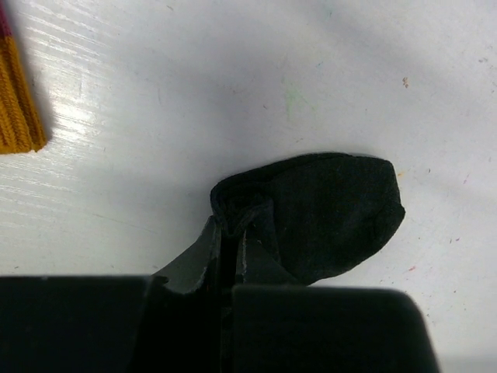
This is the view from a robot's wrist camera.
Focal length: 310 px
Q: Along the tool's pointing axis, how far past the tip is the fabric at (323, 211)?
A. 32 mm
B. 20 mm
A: B.
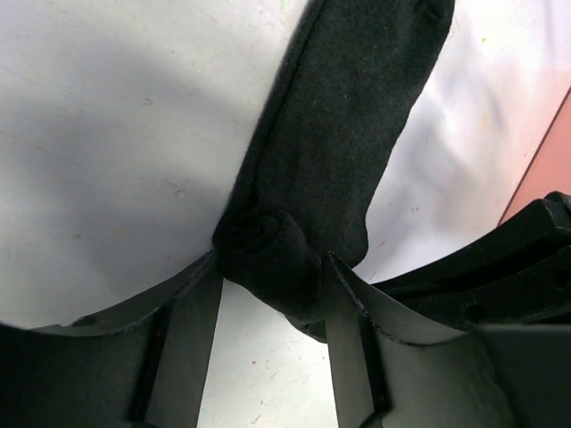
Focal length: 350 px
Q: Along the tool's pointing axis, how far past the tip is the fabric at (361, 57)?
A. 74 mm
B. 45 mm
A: A.
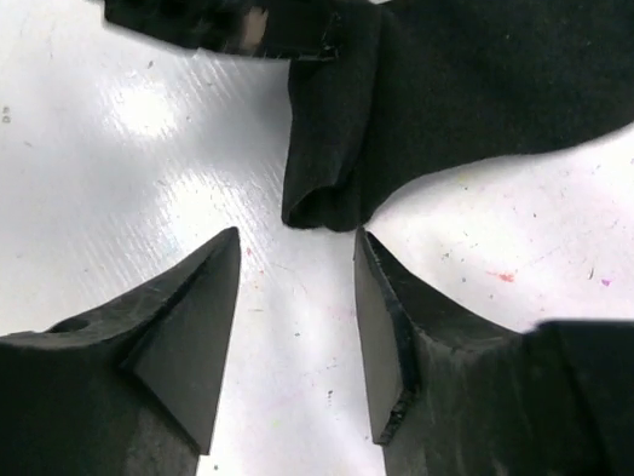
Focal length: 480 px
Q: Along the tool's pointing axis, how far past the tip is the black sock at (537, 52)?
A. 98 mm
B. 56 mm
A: A.
